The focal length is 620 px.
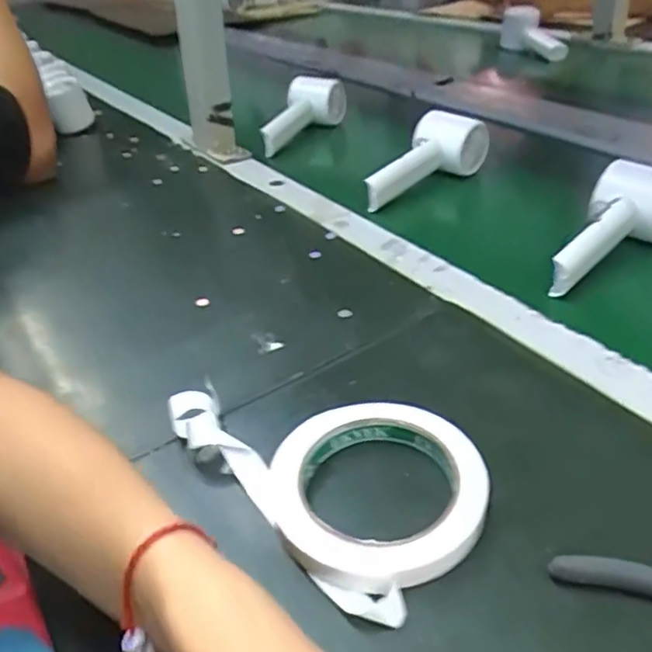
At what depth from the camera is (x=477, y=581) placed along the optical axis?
10.79 inches

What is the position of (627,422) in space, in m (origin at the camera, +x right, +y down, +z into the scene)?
(0.166, 0.053, 0.342)

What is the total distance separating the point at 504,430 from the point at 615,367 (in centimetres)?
8.8

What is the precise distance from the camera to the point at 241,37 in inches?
51.24

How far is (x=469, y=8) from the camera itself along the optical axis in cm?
136.0

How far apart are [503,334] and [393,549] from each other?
0.191m

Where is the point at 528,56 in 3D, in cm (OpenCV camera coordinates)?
(34.1, -45.4, 104.5)

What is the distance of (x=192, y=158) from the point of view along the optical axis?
706 mm

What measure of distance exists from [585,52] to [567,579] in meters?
1.027

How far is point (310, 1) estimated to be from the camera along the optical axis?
1669mm

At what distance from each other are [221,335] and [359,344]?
0.098m

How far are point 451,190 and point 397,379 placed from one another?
32.7cm

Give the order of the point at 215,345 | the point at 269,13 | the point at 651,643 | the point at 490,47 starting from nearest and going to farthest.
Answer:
the point at 651,643 → the point at 215,345 → the point at 490,47 → the point at 269,13

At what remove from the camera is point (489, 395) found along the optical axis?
37.6 cm

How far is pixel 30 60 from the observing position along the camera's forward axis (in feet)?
2.206

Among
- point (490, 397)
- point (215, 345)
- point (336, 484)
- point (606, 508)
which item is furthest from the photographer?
point (215, 345)

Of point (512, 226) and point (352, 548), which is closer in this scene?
point (352, 548)

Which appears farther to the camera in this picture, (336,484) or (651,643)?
(336,484)

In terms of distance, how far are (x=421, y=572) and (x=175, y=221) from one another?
0.407 metres

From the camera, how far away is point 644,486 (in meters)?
0.305

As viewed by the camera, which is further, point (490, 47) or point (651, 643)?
point (490, 47)

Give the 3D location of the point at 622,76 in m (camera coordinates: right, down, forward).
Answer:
(0.453, -0.381, 0.949)

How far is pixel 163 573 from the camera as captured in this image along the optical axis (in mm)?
196
